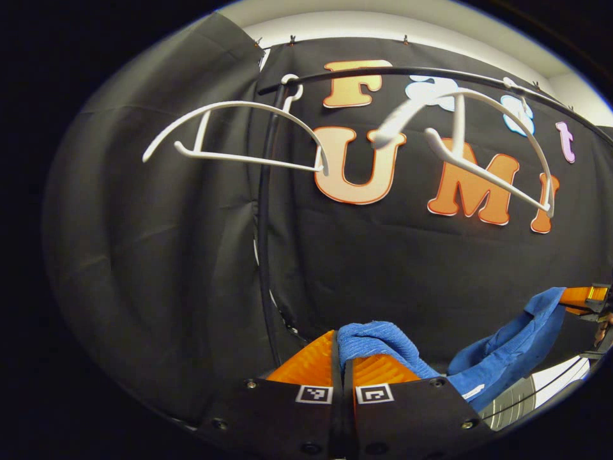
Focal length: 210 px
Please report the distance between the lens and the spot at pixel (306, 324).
Approximately 1047 mm.
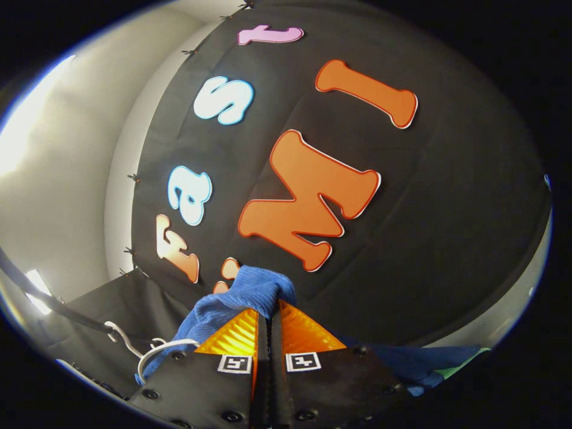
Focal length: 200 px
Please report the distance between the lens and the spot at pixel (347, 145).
Approximately 460 mm.
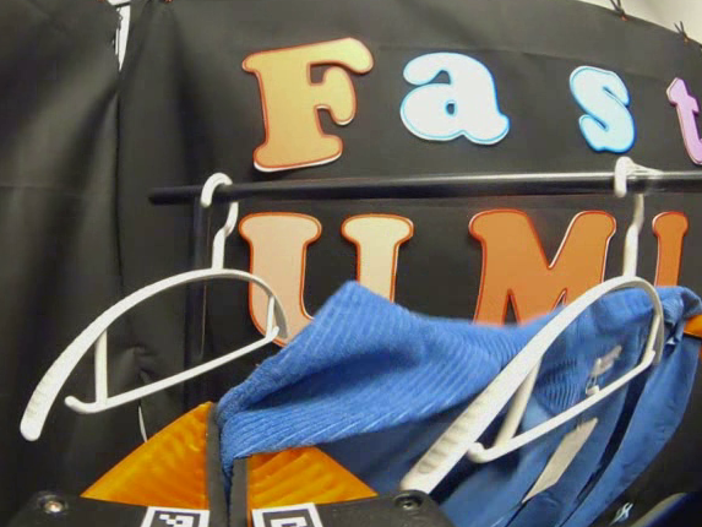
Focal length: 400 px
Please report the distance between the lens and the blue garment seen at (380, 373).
Approximately 139 mm.
